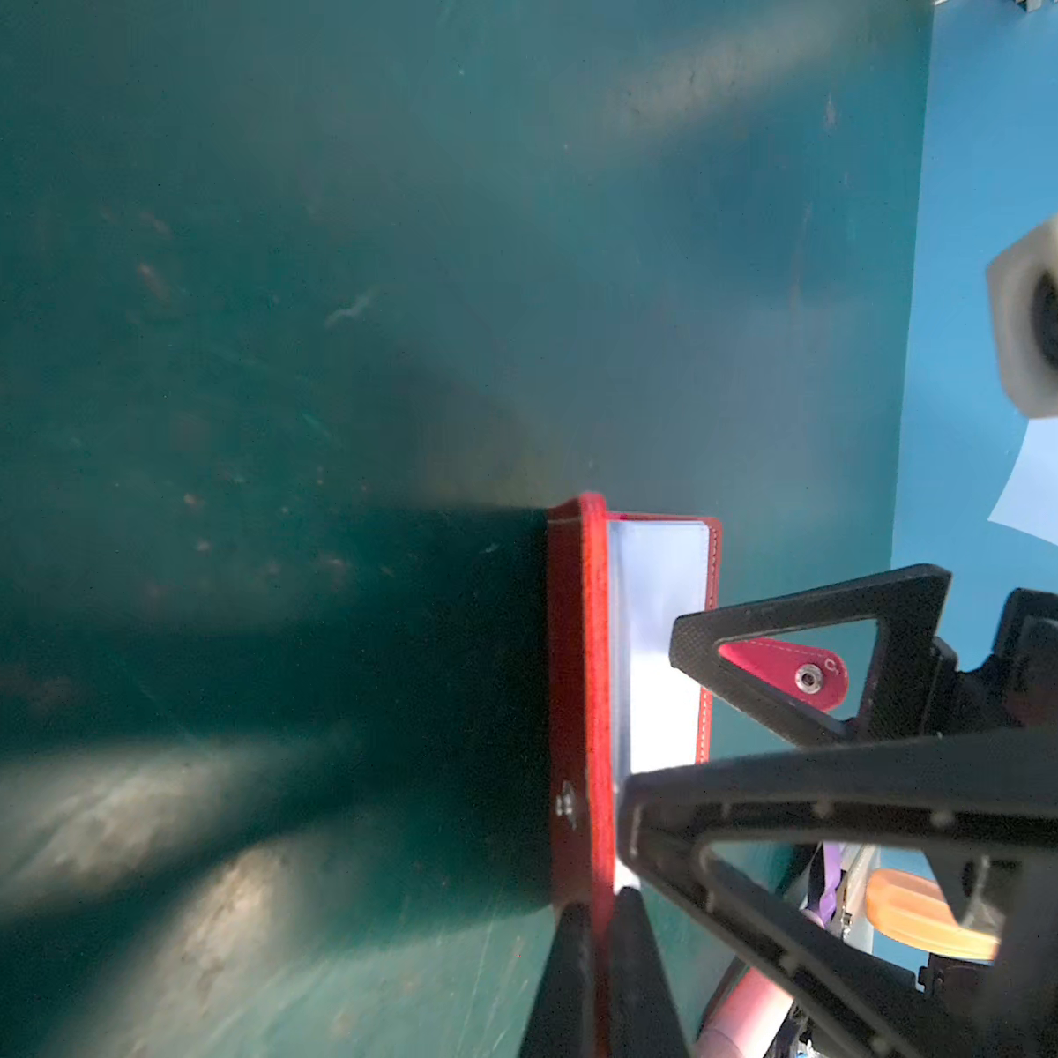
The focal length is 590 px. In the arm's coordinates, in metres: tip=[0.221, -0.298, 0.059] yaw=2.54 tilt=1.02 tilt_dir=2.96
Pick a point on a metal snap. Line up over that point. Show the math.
Metal snap: at (813, 680)
Going straight down, the gripper lands at: (413, 809)
Offset right in the picture ~ 0.110 m
Offset up in the picture ~ 0.006 m
Picture right, in the arm's axes = (cos(yaw), sin(yaw)) = (cos(2.54), sin(2.54)) = (-0.824, 0.566)
Picture up, in the arm's axes = (-sin(yaw), cos(yaw)) = (-0.566, -0.824)
Move = offset right * picture right + offset up * picture up = 0.110 * (-0.824, 0.566) + 0.006 * (-0.566, -0.824) = (-0.094, 0.057) m
Target = tip + move = (0.221, -0.298) + (-0.094, 0.057) = (0.127, -0.241) m
Distance to move = sqrt((-0.094)**2 + 0.057**2) = 0.110 m
Lined up already (within 0.02 m)? 0.110 >= 0.02, so no
